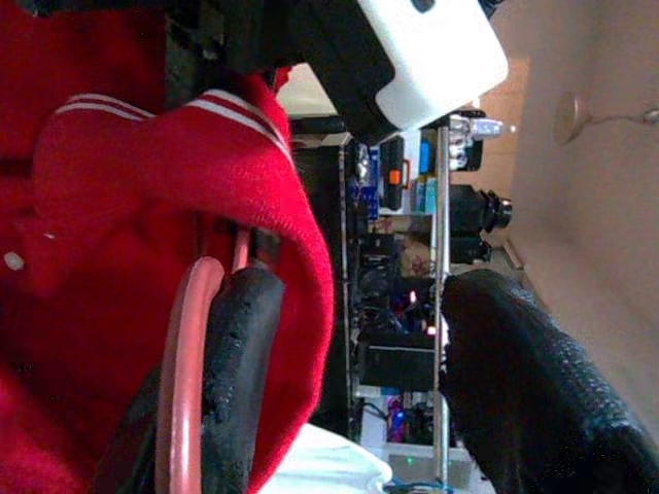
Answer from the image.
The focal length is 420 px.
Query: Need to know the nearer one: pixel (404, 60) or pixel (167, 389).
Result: Pixel (167, 389).
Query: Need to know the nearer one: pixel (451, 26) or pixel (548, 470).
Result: Pixel (548, 470).
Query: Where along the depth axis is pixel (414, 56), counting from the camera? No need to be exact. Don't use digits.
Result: Eight centimetres.
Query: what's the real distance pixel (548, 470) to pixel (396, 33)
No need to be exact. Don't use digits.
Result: Eight centimetres.
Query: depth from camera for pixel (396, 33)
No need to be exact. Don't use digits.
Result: Eight centimetres.
